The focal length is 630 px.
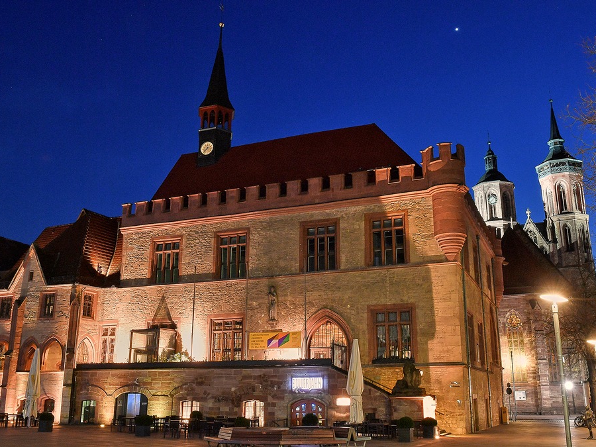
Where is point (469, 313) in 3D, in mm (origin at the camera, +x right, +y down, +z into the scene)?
(8347, 4384, 31040)

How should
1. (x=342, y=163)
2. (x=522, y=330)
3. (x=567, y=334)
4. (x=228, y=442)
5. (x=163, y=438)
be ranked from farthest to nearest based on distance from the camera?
(x=522, y=330), (x=567, y=334), (x=342, y=163), (x=163, y=438), (x=228, y=442)

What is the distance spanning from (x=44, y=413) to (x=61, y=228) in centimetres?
1878

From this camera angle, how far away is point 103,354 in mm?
35041

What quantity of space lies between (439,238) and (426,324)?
392cm

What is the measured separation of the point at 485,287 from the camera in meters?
37.9

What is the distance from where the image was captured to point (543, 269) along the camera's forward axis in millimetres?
52444

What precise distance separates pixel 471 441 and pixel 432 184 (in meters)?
11.9

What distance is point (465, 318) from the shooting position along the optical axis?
2947 centimetres

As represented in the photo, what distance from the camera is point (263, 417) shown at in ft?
86.3

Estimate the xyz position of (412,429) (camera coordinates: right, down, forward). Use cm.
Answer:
(416, 748, 2305)

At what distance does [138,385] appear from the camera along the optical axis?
2937 cm

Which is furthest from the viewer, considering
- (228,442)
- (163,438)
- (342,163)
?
(342,163)

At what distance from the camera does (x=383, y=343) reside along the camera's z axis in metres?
29.1

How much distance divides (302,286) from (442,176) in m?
8.59

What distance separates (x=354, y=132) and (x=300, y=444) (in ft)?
77.6

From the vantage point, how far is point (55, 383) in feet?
108

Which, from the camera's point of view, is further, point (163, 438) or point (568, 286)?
point (568, 286)

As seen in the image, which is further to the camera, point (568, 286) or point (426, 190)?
point (568, 286)

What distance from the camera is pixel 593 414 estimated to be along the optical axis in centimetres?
3213

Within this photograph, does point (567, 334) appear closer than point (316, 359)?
No

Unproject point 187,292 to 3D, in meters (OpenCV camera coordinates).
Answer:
(-6.00, 3.75, 33.80)

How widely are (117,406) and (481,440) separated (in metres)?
16.8
